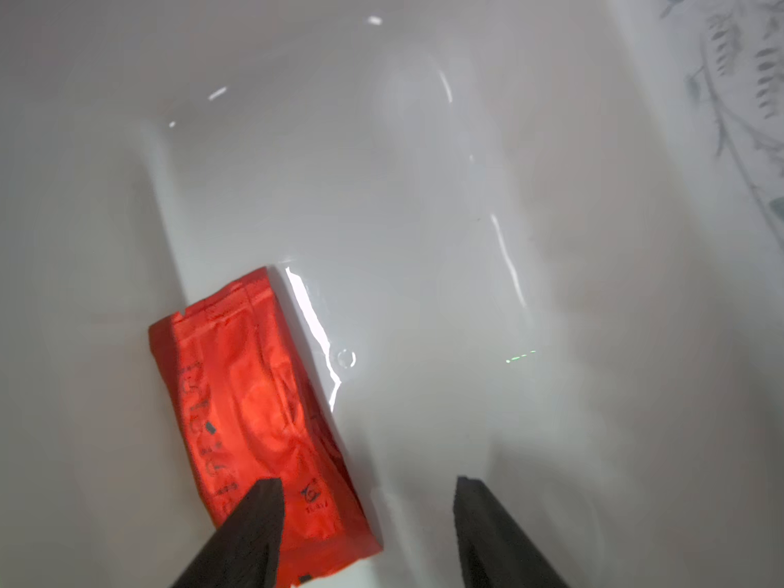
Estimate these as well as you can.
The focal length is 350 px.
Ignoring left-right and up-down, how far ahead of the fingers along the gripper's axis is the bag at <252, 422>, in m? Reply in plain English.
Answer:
Along the gripper's pointing direction, the bag at <252, 422> lies ahead of the fingertips by 0.041 meters.
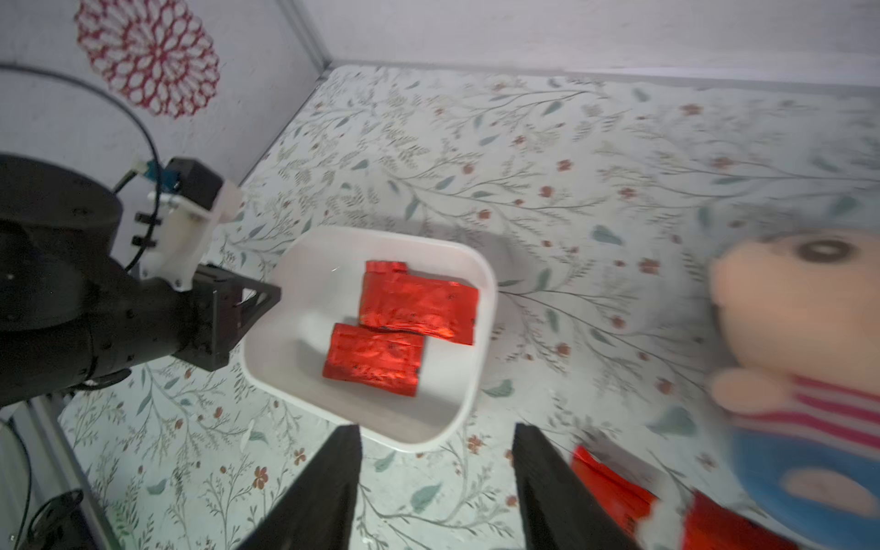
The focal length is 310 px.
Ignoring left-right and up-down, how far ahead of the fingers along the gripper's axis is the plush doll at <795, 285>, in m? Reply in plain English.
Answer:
Along the gripper's pointing direction, the plush doll at <795, 285> lies ahead of the fingertips by 0.093 meters.
